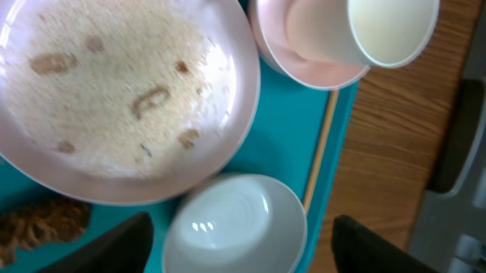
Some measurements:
**Question:** Determine whether the pink plate at 323,76 is within 0.3 m of the end-effector fingertips.
**Answer:** Yep

